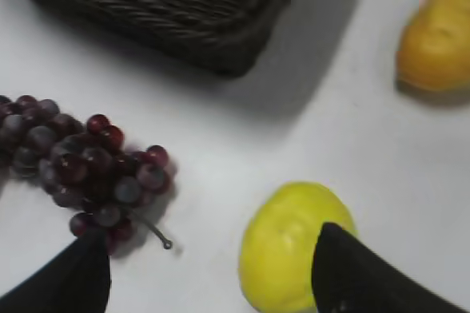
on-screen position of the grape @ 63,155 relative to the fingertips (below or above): Above.
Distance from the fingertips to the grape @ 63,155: 148 mm.
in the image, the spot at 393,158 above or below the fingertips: Above.
